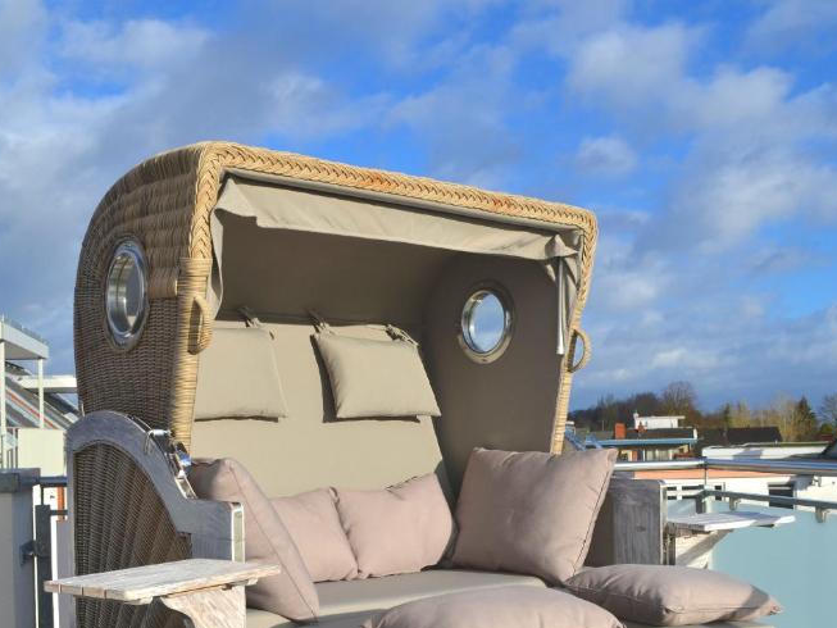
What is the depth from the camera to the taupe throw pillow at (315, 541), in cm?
299.0
